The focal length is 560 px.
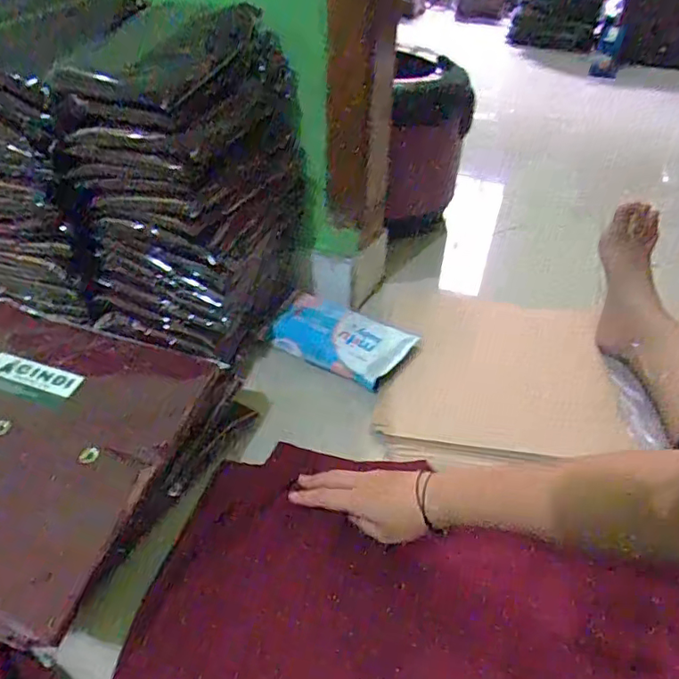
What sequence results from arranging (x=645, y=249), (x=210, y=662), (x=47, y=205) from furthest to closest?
1. (x=645, y=249)
2. (x=47, y=205)
3. (x=210, y=662)

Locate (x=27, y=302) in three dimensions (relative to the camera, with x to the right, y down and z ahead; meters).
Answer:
(-0.408, -0.048, 0.730)

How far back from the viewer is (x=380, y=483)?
1.601 feet

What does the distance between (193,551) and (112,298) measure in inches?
12.38

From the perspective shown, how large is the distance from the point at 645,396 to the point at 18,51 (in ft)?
2.467

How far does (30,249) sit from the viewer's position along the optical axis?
68.6cm

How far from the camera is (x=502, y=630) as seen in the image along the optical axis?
45.8cm

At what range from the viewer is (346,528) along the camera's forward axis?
0.494 meters

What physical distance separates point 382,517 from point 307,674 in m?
0.140

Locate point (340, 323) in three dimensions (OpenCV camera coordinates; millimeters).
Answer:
(2, -21, 699)

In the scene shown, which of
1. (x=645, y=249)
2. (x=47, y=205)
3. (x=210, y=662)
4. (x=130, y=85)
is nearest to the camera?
(x=210, y=662)

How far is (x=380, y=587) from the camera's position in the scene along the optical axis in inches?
18.87

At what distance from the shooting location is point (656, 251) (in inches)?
28.35

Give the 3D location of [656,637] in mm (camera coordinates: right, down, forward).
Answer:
(249, 234, 438)

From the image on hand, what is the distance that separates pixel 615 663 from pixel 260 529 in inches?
12.53

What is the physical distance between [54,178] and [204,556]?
17.24 inches

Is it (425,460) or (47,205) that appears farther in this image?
(47,205)

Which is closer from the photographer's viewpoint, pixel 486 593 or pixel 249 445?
pixel 486 593

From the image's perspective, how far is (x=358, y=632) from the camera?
46.9cm

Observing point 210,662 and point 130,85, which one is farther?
point 130,85

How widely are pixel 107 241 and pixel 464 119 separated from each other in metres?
0.521

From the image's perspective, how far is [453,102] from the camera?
0.769 meters

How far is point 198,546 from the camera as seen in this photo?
20.41 inches
